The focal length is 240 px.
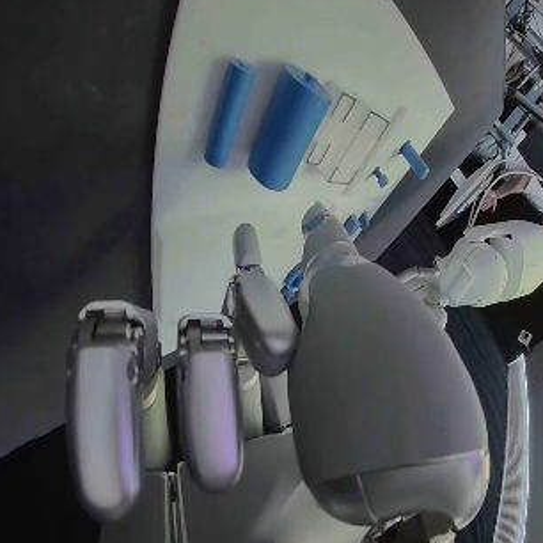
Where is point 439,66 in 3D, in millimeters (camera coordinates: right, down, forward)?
(175, -185, 185)

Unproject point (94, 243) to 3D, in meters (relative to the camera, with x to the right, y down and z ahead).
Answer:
(-0.118, -0.016, 0.137)

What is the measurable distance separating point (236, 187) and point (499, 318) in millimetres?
3375

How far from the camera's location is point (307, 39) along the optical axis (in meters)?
0.118

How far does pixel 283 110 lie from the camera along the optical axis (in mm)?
125

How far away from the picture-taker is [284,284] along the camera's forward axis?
39.6 cm

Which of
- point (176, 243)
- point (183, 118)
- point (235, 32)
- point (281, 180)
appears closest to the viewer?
point (235, 32)

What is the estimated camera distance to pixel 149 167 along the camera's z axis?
5.11 inches

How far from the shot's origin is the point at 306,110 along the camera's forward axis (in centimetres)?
12.1

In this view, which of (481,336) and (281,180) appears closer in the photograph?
(281,180)

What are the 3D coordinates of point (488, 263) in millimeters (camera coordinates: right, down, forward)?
(352, -17, 288)

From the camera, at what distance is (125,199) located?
13.3 centimetres

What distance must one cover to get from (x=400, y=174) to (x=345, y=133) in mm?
224

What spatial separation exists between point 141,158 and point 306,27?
111mm

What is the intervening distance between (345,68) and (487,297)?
382mm

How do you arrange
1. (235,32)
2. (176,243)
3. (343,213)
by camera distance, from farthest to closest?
1. (343,213)
2. (176,243)
3. (235,32)

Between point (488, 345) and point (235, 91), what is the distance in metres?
3.180

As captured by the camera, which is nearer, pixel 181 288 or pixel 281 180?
pixel 281 180

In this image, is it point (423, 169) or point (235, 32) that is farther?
point (423, 169)

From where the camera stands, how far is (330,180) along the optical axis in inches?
8.18

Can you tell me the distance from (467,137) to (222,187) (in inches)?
22.76

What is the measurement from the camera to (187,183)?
5.99 inches

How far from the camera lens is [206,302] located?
28.3 cm
